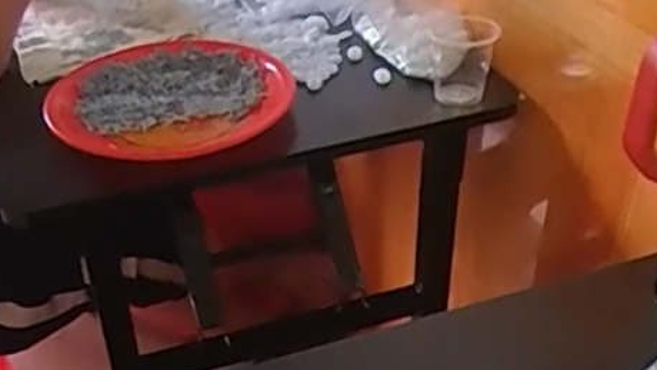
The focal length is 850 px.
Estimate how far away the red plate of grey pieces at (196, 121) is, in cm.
83.5
